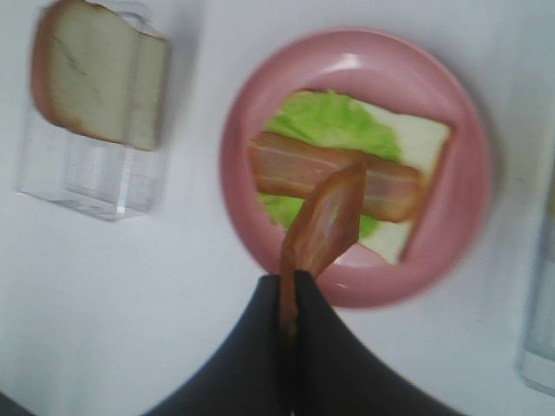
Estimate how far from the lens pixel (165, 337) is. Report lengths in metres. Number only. 0.419
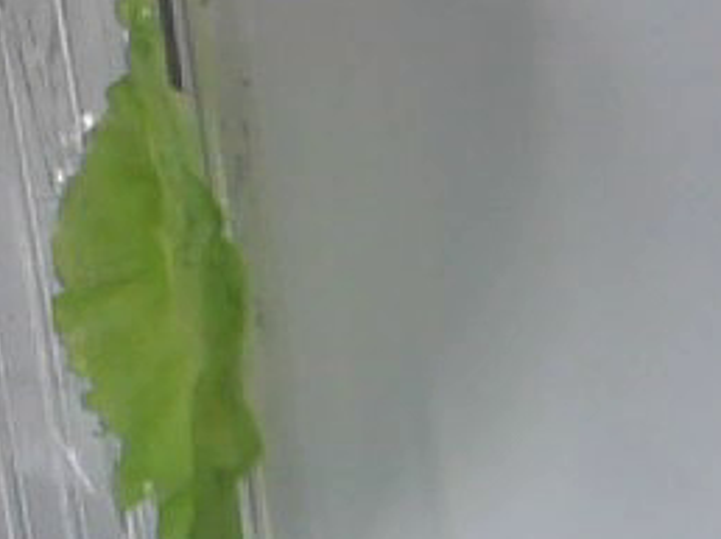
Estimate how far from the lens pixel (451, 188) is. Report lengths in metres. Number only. 0.212
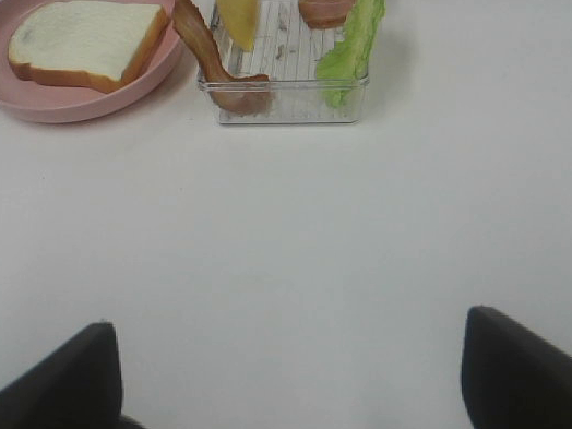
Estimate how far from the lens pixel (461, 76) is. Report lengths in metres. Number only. 0.456
